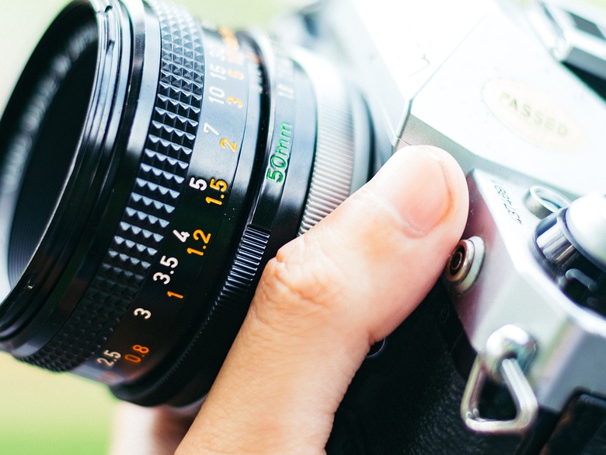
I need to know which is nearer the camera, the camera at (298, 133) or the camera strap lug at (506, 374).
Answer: camera strap lug
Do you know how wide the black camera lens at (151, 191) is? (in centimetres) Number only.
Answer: 5.5
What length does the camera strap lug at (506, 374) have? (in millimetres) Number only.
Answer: 17
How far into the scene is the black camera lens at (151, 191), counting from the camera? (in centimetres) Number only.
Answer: 21.5
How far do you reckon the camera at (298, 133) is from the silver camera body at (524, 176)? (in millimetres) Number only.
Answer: 42
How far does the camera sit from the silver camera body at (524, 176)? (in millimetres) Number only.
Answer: 225
